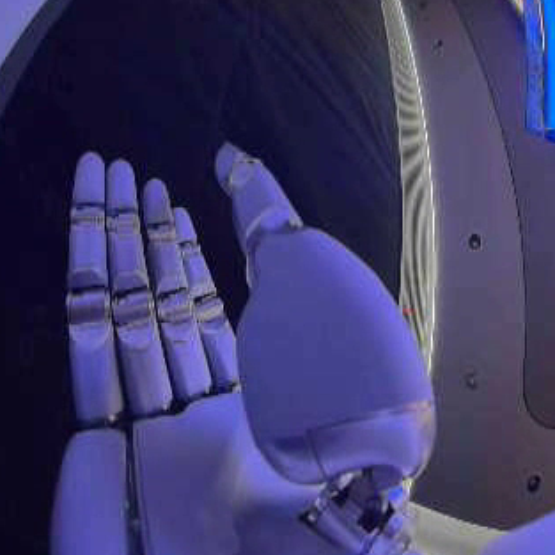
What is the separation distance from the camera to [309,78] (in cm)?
103.0

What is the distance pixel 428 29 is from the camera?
1.54 meters

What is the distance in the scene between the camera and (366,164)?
137.2cm

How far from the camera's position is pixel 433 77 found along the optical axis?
5.158ft

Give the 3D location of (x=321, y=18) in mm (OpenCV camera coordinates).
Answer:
(310, -1273, 1124)

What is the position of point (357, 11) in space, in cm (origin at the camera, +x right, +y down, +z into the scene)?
(73.7, -178.8, 147.6)

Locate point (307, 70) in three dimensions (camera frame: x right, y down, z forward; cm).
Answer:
(16.9, -83.1, 101.9)

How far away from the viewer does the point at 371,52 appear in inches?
61.95

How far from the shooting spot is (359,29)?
1461 millimetres

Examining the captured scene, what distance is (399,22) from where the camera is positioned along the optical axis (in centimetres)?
180.7

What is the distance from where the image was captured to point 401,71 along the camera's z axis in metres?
1.82

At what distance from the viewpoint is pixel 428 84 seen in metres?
1.63
